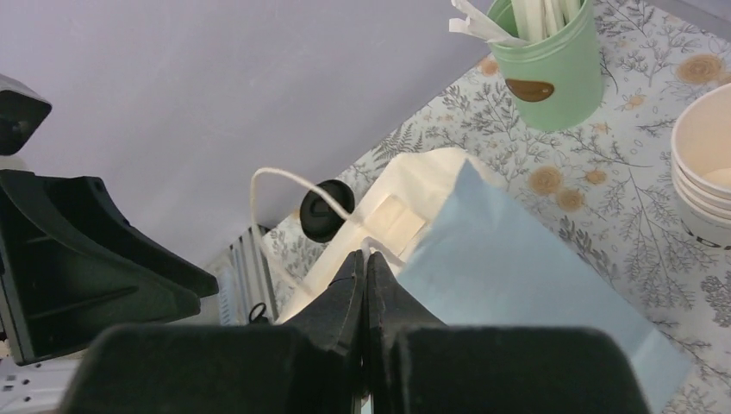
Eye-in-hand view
Pixel (316, 167) or pixel (190, 267): which one is farther away from the camera? Reply in plain English.
That's pixel (316, 167).
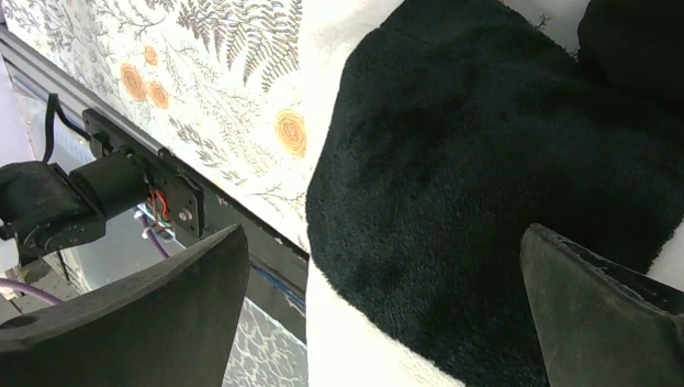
Pixel (387, 76) or pixel (296, 374): which one is farther away from the camera? Reply in plain English.
That's pixel (296, 374).
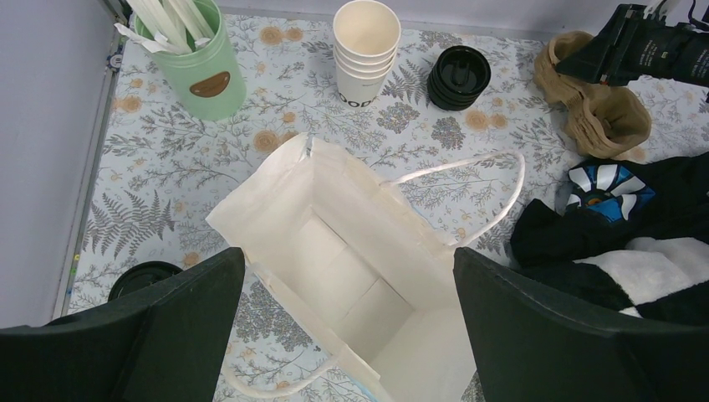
Pixel (83, 175) or pixel (497, 324): which one is farther away from the camera? Reply in plain English.
That's pixel (83, 175).
